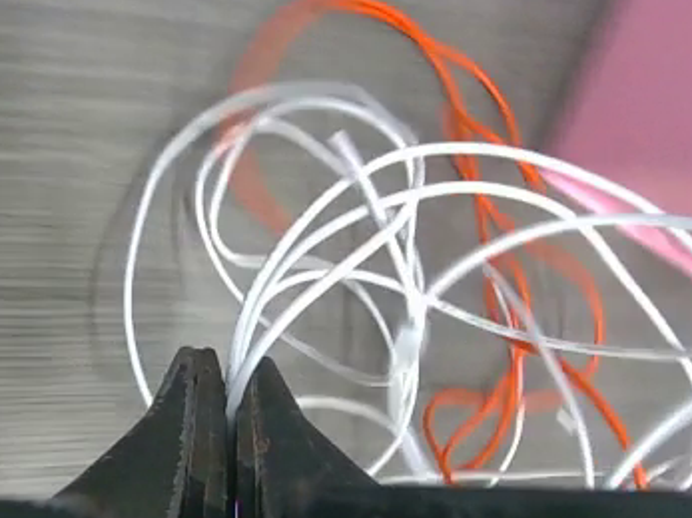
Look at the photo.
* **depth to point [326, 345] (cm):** 21.9
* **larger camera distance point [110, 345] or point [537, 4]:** point [537, 4]
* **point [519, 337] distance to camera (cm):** 24.8
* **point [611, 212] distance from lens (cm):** 23.7
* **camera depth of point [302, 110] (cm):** 20.8
